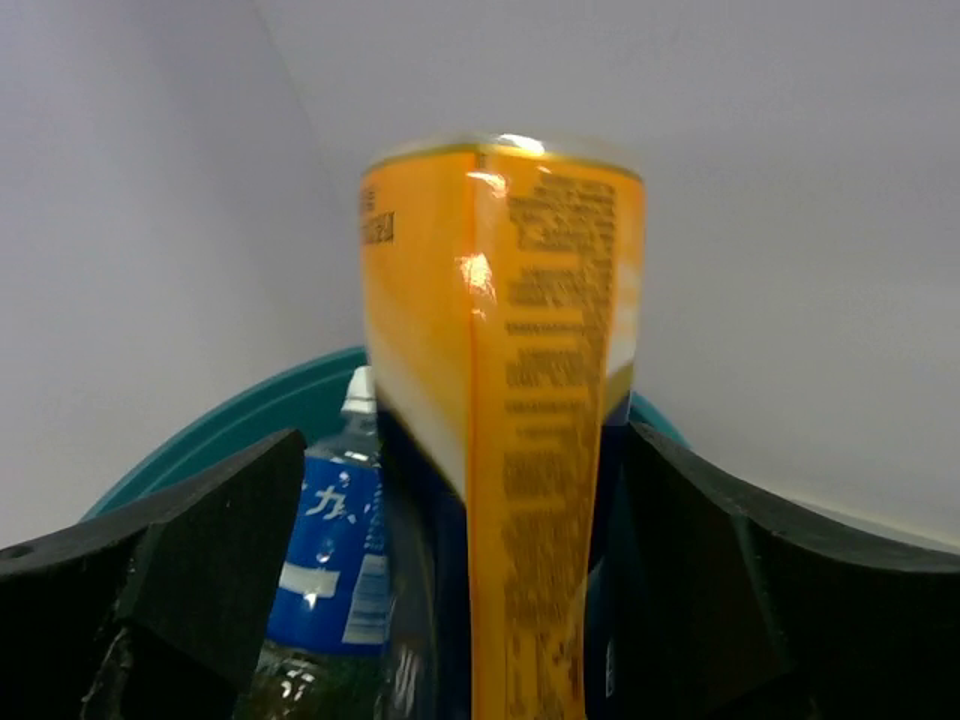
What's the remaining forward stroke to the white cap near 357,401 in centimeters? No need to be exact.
7cm
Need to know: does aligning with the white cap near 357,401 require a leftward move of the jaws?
yes
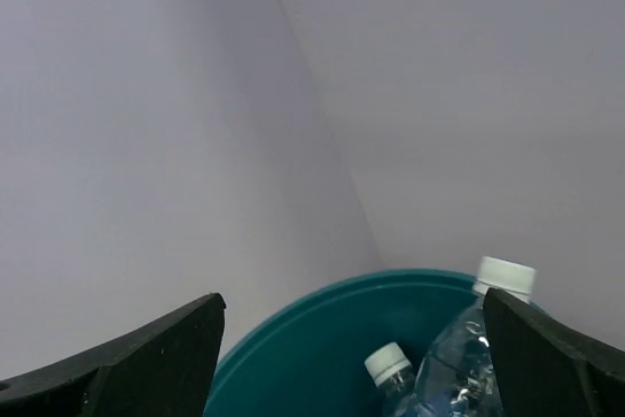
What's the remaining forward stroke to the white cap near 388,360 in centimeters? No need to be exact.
7cm
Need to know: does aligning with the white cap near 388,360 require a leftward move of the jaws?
no
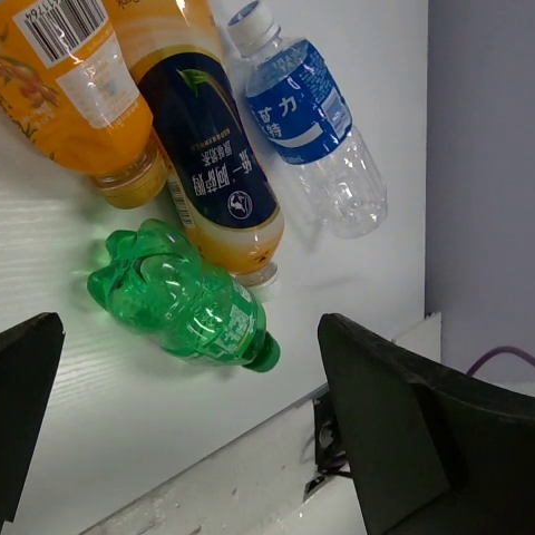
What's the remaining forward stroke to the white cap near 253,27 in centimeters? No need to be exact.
23cm
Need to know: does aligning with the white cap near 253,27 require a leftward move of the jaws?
no
